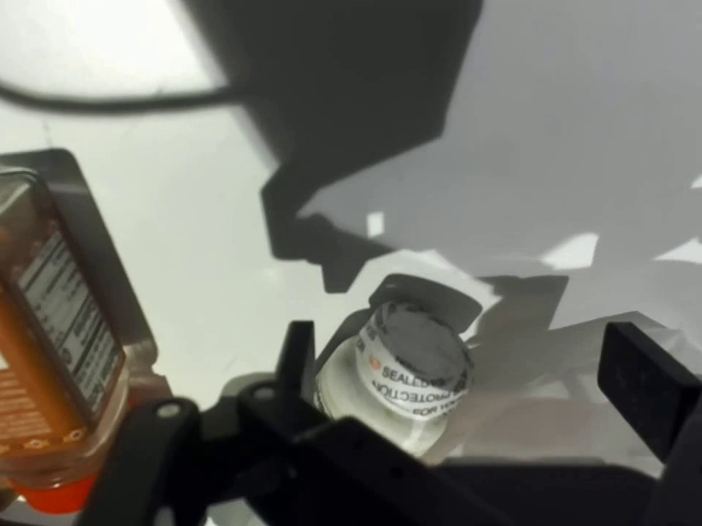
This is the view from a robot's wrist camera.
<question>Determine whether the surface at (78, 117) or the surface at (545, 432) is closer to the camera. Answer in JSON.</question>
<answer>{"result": "surface at (78, 117)"}</answer>
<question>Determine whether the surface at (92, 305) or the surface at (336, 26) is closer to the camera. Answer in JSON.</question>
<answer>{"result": "surface at (336, 26)"}</answer>
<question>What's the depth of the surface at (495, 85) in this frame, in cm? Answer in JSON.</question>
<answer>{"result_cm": 15.1}</answer>
